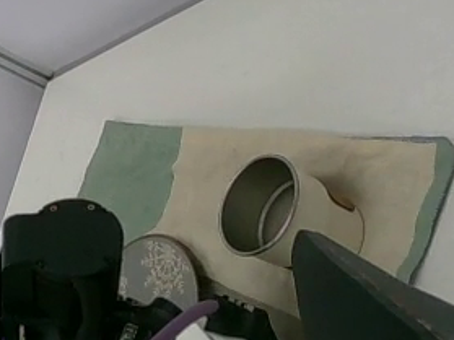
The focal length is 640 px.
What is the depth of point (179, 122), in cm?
75.3
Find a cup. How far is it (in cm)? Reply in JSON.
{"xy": [270, 202], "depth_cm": 50.6}
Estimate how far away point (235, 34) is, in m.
0.729
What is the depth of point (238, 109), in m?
0.665
